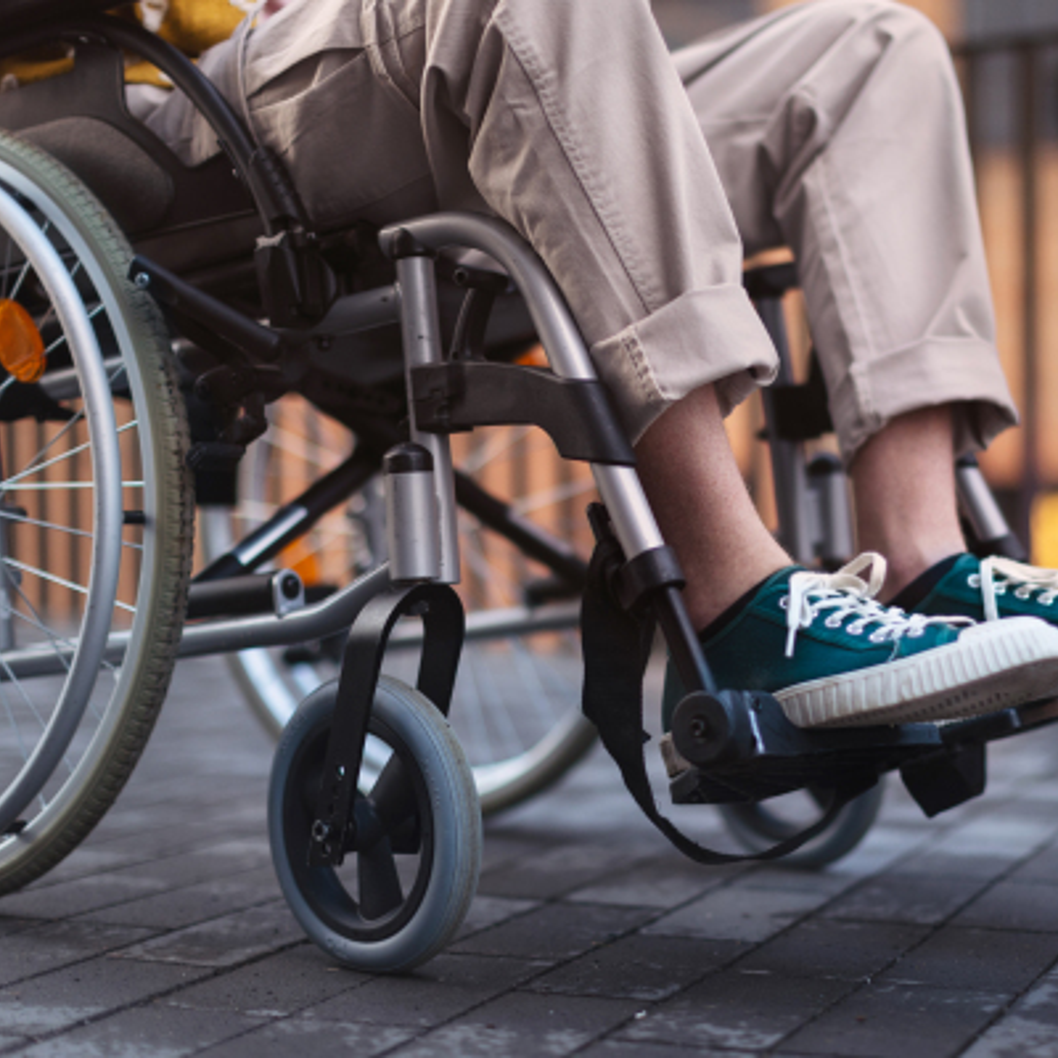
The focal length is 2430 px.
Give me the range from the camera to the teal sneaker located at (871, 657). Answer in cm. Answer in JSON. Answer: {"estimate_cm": 163.4}
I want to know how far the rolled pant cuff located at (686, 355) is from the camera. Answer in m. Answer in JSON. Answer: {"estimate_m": 1.675}
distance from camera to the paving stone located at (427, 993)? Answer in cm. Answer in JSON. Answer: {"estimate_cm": 171.6}
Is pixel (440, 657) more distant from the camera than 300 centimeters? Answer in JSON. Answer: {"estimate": false}
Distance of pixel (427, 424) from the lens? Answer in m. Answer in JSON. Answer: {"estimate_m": 1.759}
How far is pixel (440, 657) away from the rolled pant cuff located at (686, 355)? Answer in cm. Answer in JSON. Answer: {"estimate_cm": 30.1}
